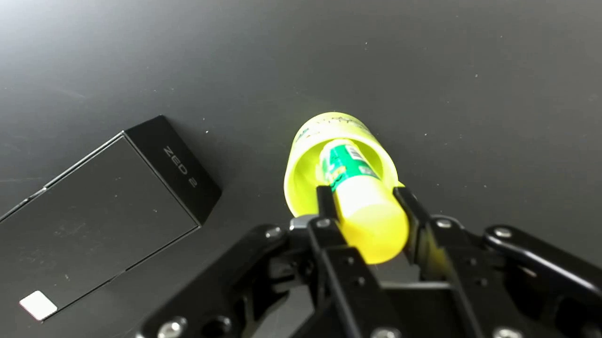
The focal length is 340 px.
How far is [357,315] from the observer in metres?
0.074

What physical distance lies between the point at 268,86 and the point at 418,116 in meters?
0.149

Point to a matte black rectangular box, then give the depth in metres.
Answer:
[103,220], 0.295 metres

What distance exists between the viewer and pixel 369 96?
331mm

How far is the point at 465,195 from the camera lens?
364 mm

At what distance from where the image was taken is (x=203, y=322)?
0.267ft

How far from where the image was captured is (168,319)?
0.081 m

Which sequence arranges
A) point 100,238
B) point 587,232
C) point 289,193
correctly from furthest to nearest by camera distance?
point 587,232 → point 100,238 → point 289,193

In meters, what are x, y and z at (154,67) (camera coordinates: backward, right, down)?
(-0.325, -0.140, -0.097)

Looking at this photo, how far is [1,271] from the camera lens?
1.030ft

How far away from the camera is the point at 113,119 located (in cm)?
34.3

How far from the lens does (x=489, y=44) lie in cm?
31.4

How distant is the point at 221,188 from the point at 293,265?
0.262 meters

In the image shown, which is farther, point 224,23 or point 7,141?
point 7,141

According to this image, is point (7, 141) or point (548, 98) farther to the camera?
point (7, 141)

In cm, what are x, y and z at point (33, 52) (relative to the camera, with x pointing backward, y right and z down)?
(-32.3, -25.1, -11.1)

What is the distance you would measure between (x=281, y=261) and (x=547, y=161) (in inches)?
13.74

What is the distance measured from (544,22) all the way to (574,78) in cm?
6.2
